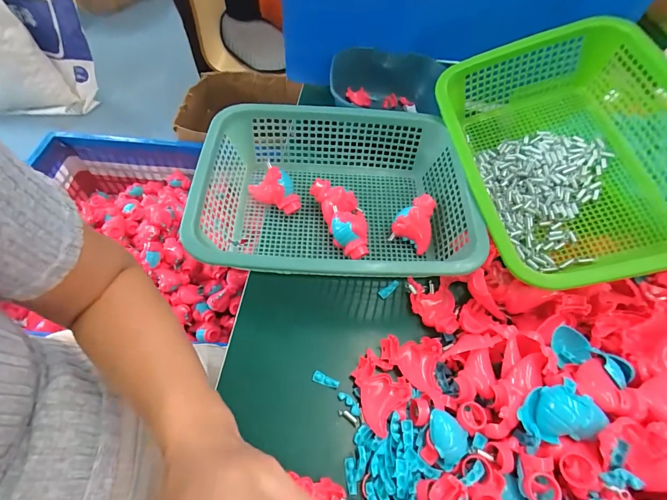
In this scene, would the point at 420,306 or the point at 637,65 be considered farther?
the point at 637,65

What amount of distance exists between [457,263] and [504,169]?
21.8 centimetres

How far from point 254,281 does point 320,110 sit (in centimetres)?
26.2

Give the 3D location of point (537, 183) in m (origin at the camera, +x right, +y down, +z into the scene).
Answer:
(0.288, -0.094, 0.482)

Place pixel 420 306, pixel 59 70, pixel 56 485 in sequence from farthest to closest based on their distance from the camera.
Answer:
1. pixel 59 70
2. pixel 420 306
3. pixel 56 485

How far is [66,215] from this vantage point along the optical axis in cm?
25.3

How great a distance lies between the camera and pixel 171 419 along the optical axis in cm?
23.8

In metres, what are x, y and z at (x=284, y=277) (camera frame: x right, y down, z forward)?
(-0.063, 0.035, 0.445)

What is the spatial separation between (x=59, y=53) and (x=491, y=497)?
87.19 inches

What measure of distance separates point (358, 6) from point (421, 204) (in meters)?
0.51

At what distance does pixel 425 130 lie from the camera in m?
0.51

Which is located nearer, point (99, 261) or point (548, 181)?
point (99, 261)

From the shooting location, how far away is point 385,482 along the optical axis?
315mm

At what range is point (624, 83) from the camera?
20.35 inches

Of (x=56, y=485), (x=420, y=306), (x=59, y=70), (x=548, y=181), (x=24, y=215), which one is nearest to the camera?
(x=24, y=215)

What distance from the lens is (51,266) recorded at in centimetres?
24.0

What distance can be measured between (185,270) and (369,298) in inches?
22.76

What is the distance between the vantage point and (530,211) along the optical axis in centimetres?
47.5

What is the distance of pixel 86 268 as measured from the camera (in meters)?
0.28

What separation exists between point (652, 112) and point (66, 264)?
0.80 metres

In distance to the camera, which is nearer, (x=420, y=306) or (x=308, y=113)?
(x=420, y=306)

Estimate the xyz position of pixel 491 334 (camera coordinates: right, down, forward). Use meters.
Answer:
(0.176, 0.094, 0.381)

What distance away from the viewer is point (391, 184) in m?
0.56
